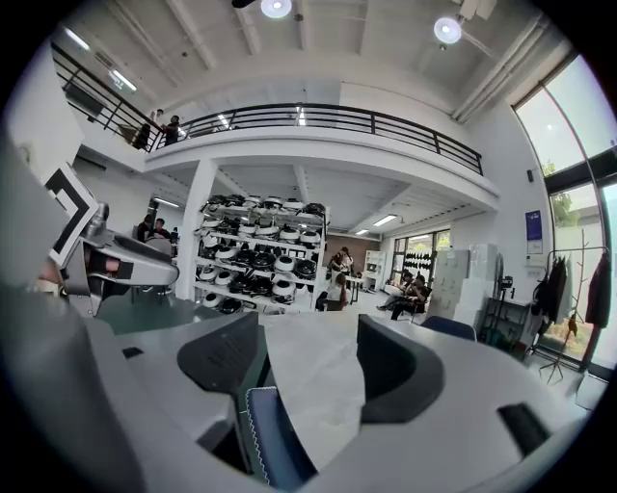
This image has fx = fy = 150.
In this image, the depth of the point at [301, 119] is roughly 207 centimeters.
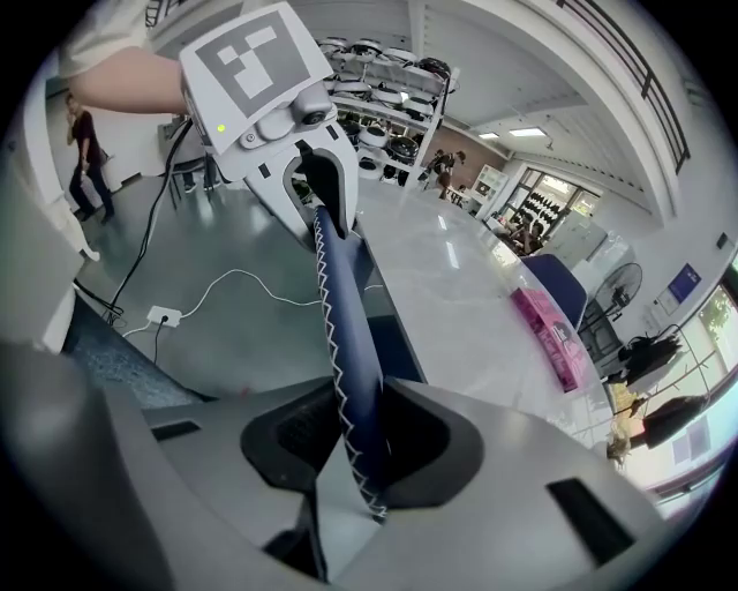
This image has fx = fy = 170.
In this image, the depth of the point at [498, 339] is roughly 23 centimeters.
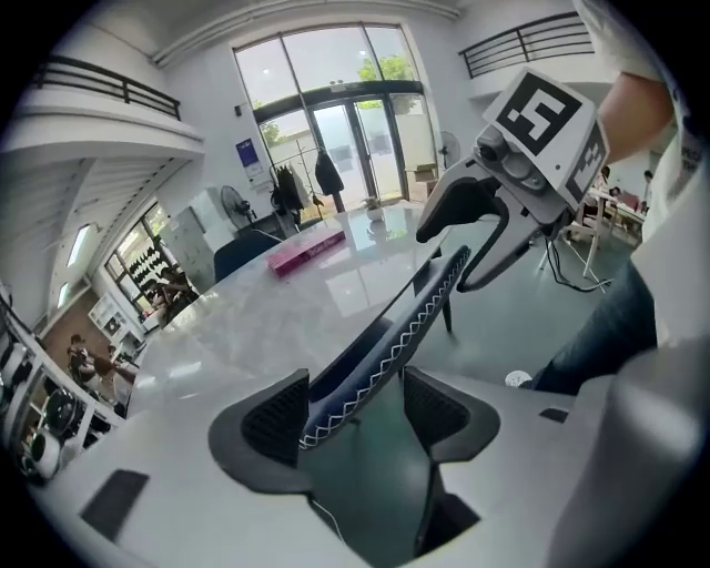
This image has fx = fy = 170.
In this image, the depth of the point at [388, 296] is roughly 27 centimeters.
